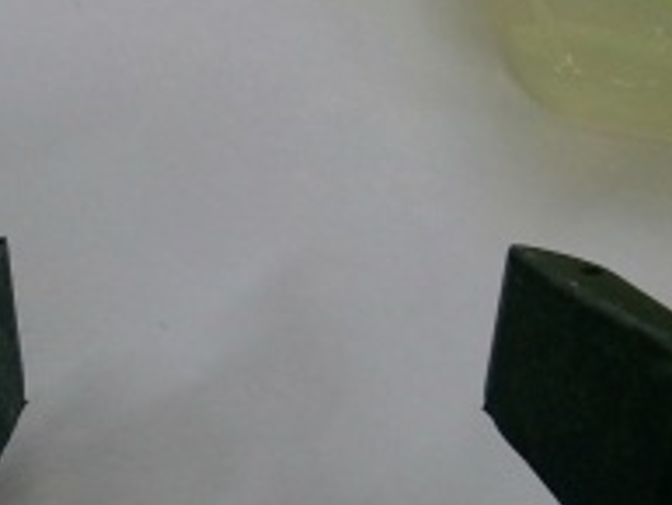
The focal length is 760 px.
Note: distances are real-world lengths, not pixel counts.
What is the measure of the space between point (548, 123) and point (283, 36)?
0.078 meters

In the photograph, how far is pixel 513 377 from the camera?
10.4 centimetres

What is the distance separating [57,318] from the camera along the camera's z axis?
0.126 meters

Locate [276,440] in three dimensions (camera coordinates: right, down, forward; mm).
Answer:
(-11, 33, 131)

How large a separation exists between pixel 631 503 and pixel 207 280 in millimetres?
86

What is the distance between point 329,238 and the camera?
16.4 centimetres

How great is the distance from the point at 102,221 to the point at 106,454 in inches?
1.86

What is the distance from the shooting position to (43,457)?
0.364 feet

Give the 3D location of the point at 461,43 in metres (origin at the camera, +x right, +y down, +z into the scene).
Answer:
(0.034, -0.059, 0.228)

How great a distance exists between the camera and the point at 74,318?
0.418ft

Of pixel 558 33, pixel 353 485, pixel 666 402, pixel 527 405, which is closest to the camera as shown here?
pixel 666 402

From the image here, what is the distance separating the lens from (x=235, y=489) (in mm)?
122

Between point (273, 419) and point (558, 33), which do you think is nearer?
point (273, 419)

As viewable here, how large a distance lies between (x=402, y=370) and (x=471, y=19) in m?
0.128

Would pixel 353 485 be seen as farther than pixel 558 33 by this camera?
No

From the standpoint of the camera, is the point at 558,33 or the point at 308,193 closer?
the point at 308,193

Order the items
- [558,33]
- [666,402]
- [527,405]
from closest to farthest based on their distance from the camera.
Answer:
[666,402] < [527,405] < [558,33]

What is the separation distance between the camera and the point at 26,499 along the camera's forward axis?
10.6 cm

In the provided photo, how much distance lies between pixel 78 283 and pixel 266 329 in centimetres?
3.6

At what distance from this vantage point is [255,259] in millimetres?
152

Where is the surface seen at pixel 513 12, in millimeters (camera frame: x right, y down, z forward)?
(52, -73, 249)

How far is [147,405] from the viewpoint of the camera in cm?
12.4

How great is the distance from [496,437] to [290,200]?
6.4cm
